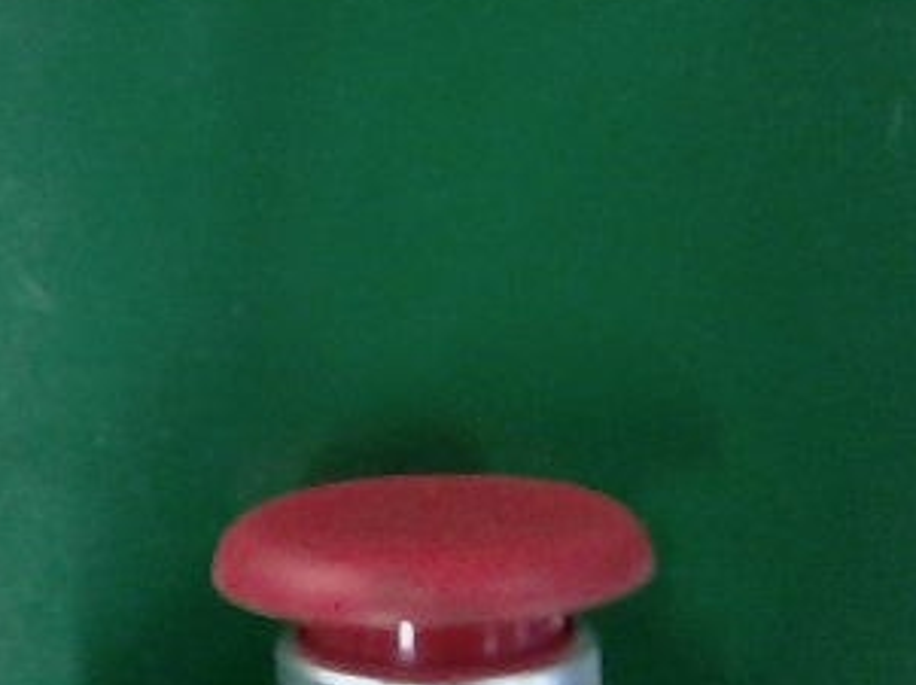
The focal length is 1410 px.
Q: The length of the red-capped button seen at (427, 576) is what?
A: About 4.2 centimetres
